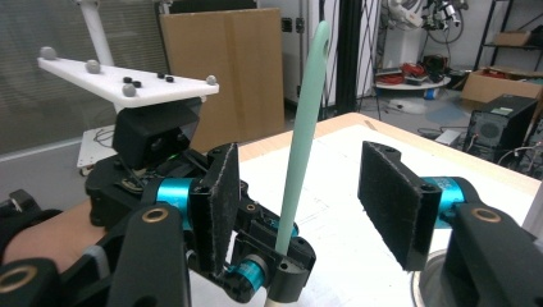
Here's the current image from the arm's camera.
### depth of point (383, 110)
Approximately 2461 mm.

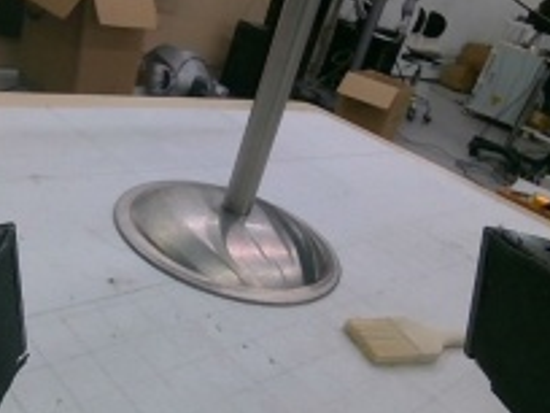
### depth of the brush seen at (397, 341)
Approximately 326 mm.

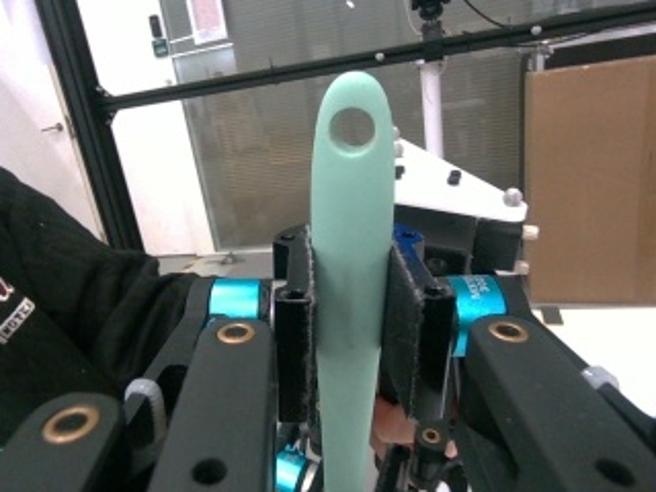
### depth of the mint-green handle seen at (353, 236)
Approximately 98 mm.

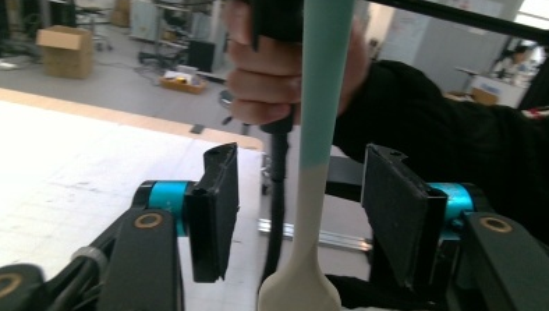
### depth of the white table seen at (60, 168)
Approximately 367 mm.

